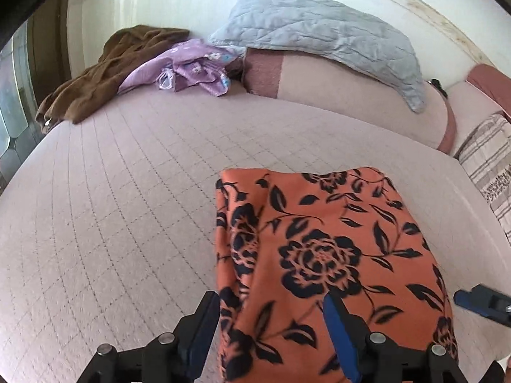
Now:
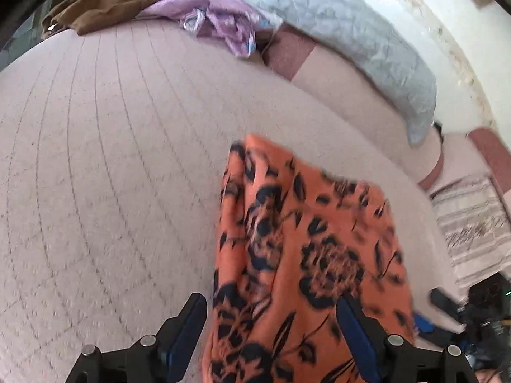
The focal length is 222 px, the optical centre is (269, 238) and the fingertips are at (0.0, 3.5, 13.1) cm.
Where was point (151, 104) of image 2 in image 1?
[152, 169]
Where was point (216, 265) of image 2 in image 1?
[219, 279]
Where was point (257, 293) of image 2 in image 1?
[242, 292]
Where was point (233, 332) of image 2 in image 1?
[231, 326]
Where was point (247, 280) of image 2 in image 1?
[239, 284]
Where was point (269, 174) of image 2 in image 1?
[239, 198]
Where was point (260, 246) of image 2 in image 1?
[237, 257]
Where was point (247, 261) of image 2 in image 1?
[234, 270]
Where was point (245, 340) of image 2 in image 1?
[232, 330]
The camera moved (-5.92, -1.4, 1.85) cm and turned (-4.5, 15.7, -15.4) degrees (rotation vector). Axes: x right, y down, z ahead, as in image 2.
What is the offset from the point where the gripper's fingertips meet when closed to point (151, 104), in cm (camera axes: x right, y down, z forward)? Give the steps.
Match in image 1: (152, 169)
Lens distortion: too large to triangulate
Depth by eye ≈ 17.9 cm
Right of the camera ≈ -12.6 cm
Down from the camera ≈ -14.2 cm
Offset = (right, down, depth) - fingertips = (-12.6, -14.2, 17.9) - (0.0, 3.5, 13.1) = (-12.6, -17.7, 4.8) cm
Between the fingers? no
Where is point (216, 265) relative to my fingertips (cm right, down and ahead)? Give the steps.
Match in image 1: (219, 279)
Lens distortion: small
Without the rotation = (219, 279) rotated by (4.5, -15.7, 15.4) degrees = (142, 240)
Disparity in x = 142 - 216 = -74 px
Pixels from centre = 142 - 269 = -127 px
Depth = (focal length * move right - pixels from centre * move ahead) / disparity = (222 * (-5.92) - (-127) * 1.85) / (-74) = (-1314.24 - (-234.95)) / (-74) = -1079.29 / (-74) = 14.6 cm
Right of the camera = (x - centre x) * depth / focal length = (216 - 269) * 14.6 / 222 = -3.5 cm
Down from the camera = (y - centre y) * depth / focal length = (265 - 238) * 14.6 / 222 = 1.8 cm
Offset = (right, down, depth) - fingertips = (-3.5, 1.8, 14.6) - (0.0, 3.5, 13.1) = (-3.5, -1.7, 1.5) cm
Between the fingers? no
